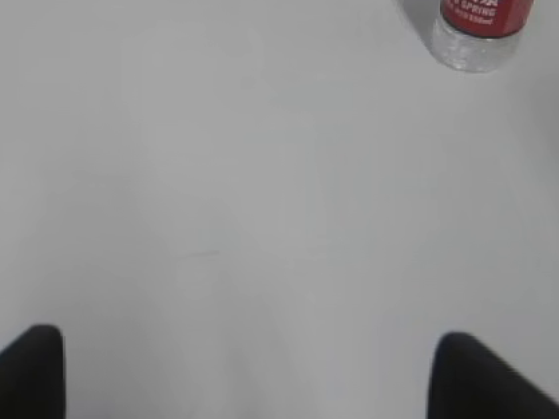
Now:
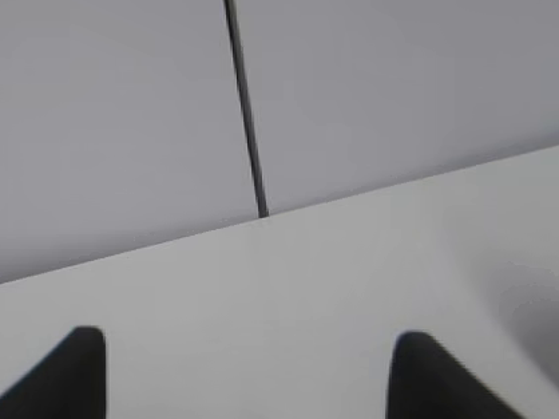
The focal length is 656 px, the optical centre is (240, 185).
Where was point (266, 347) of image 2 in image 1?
out of view
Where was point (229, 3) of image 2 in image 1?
out of view
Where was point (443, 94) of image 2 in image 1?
out of view
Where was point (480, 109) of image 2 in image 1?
out of view
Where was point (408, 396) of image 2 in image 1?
on the gripper
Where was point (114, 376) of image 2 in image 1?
[104, 7]
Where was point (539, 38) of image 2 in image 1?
out of view
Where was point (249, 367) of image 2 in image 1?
[205, 7]
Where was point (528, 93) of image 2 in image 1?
out of view
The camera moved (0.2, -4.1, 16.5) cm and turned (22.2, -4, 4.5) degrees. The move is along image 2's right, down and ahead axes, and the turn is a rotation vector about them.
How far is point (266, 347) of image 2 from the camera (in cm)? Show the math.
Same point in image 1: out of view, so can't triangulate
Estimated depth ≈ 42.2 cm
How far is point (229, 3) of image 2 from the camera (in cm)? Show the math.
Same point in image 1: out of view, so can't triangulate
Estimated depth ≈ 48.2 cm
